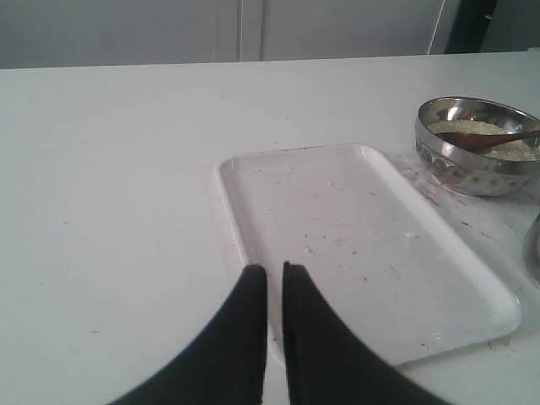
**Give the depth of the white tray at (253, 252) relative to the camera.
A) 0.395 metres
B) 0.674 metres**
A) 0.395 metres

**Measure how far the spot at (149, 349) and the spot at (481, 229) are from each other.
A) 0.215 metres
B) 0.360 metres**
B) 0.360 metres

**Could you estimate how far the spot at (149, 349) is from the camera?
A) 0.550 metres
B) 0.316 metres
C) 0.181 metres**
B) 0.316 metres

